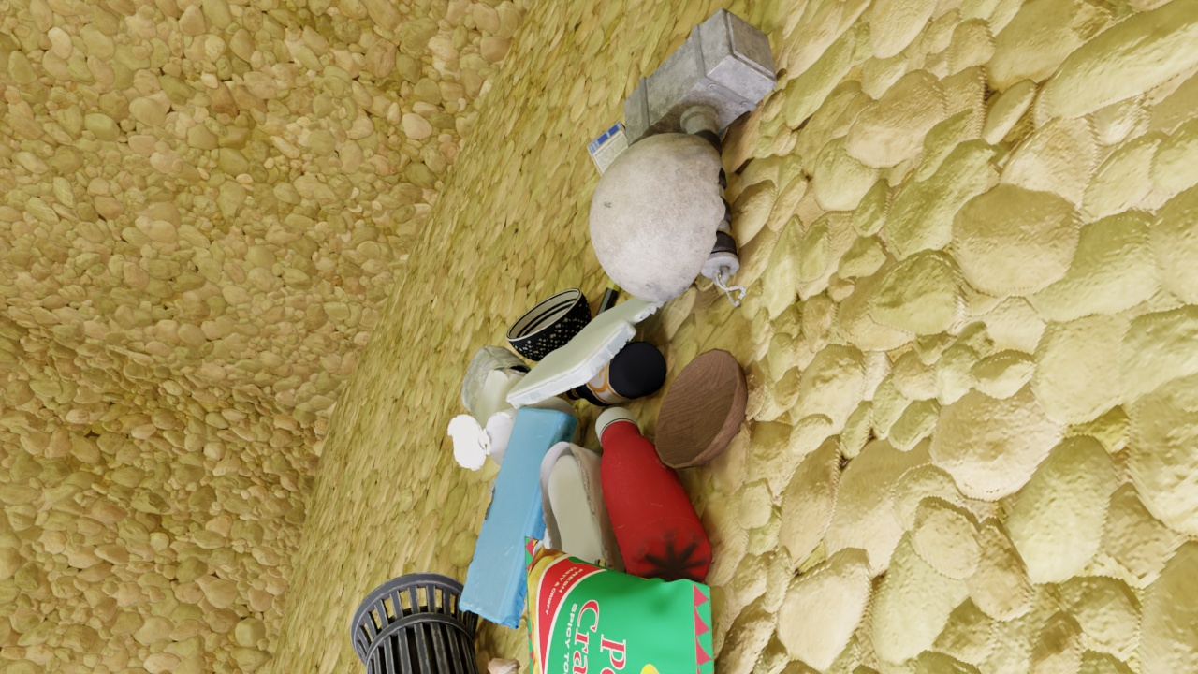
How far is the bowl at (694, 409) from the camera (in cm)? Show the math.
Edge pixels: (738, 362), (661, 461)
Physical span parallel to the image plane ≈ 11.4 cm
Apparent span = sqrt((738 - 661)^2 + (461 - 362)^2) = 125 px
Focal length ≈ 860 px
Depth = focal length * physical span / apparent span = 860 * 11.4 / 125 = 78.4 cm
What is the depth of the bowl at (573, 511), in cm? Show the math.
Edge pixels: (566, 443), (577, 557)
Physical span parallel to the image plane ≈ 13.3 cm
Apparent span = sqrt((577 - 566)^2 + (557 - 443)^2) = 115 px
Depth = focal length * physical span / apparent span = 860 * 13.3 / 115 = 99.5 cm
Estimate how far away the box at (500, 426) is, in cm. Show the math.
Edge pixels: (448, 435), (573, 413)
Physical span parallel to the image plane ≈ 16.0 cm
Apparent span = sqrt((573 - 448)^2 + (435 - 413)^2) = 127 px
Depth = focal length * physical span / apparent span = 860 * 16.0 / 127 = 108.3 cm
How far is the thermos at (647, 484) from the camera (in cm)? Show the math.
Edge pixels: (619, 407), (673, 580)
Physical span parallel to the image plane ≈ 17.1 cm
Apparent span = sqrt((673 - 619)^2 + (580 - 407)^2) = 181 px
Depth = focal length * physical span / apparent span = 860 * 17.1 / 181 = 81.2 cm
